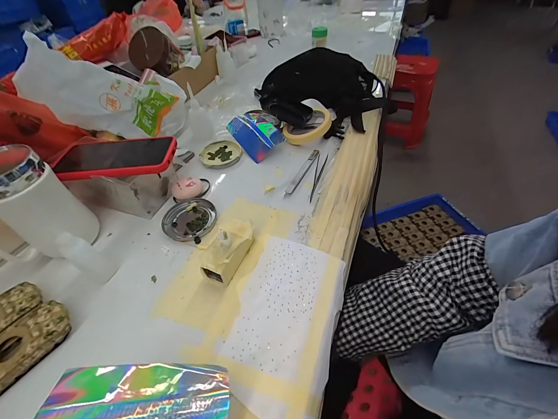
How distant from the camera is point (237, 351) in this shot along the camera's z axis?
0.854 ft

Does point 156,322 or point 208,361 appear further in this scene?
point 156,322

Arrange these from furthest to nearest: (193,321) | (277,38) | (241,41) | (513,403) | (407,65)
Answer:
(407,65)
(277,38)
(241,41)
(193,321)
(513,403)

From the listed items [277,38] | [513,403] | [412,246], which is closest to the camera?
[513,403]

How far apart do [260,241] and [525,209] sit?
6.406ft

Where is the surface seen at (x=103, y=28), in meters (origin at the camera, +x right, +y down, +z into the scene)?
(-0.407, -0.420, 0.585)

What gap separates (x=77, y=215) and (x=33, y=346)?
162 mm

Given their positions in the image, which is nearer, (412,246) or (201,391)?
(201,391)

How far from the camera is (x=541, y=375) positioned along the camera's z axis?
17.7 cm

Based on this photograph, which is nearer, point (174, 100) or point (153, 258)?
point (153, 258)

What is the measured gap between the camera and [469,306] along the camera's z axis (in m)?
0.328

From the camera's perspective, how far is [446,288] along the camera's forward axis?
335 millimetres

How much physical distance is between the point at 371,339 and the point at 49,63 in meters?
0.630

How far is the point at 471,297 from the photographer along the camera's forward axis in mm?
319

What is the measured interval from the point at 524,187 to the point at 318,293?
1.910 meters

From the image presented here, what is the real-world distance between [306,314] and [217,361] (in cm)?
10.3

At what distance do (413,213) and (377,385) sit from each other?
104.6 centimetres

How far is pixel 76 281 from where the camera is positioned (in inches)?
12.58

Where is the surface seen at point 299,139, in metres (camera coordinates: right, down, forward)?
(0.041, -0.137, 0.489)

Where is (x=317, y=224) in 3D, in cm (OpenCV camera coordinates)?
(5.5, 2.2, 36.4)

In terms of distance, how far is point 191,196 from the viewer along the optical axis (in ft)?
1.335

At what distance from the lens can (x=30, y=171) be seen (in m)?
0.289

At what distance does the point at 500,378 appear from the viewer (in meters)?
0.203
